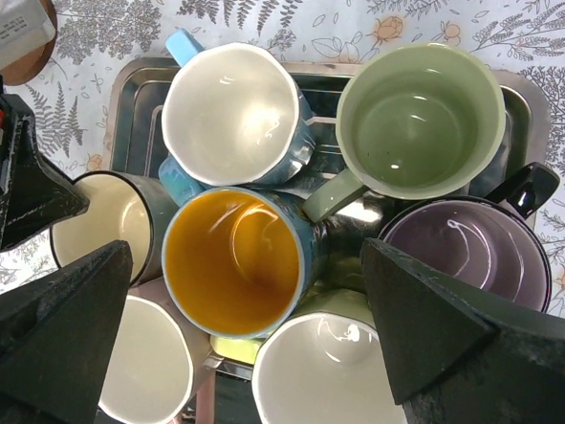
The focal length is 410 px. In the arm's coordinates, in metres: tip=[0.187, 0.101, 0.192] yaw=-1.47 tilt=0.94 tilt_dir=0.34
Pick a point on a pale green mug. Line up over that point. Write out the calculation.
Pale green mug: at (422, 107)
Spot straight below the gripper: (291, 235)
Gap right in the picture ≈ 0.074 m
Gap up in the picture ≈ 0.088 m
Picture right, in the arm's axes = (cos(yaw), sin(yaw)) = (cos(-1.47), sin(-1.47)) = (0.101, -0.995)
Picture up, in the arm's axes = (-sin(yaw), cos(yaw)) = (0.995, 0.101)
Move = gap right · picture right + gap up · picture up = 0.074 · (0.101, -0.995) + 0.088 · (0.995, 0.101) = (0.095, -0.065) m
Goal = tip + move = (0.187, 0.101) + (0.095, -0.065) = (0.282, 0.036) m
Distance to move = √(0.095² + (-0.065)²) = 0.115 m
Lined up already (within 0.02 m)? 0.115 ≥ 0.02, so no
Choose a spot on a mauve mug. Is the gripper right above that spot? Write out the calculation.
Mauve mug: at (465, 233)
Spot straight below the gripper: (291, 235)
Gap right in the picture ≈ 0.100 m
Gap up in the picture ≈ -0.003 m
Picture right, in the arm's axes = (cos(yaw), sin(yaw)) = (cos(-1.47), sin(-1.47)) = (0.101, -0.995)
Picture up, in the arm's axes = (-sin(yaw), cos(yaw)) = (0.995, 0.101)
Move = gap right · picture right + gap up · picture up = 0.100 · (0.101, -0.995) + (-0.003) · (0.995, 0.101) = (0.007, -0.100) m
Goal = tip + move = (0.187, 0.101) + (0.007, -0.100) = (0.194, 0.001) m
Distance to move = √(0.007² + (-0.100)²) = 0.100 m
Lined up (within 0.02 m)? 0.100 ≥ 0.02, so no
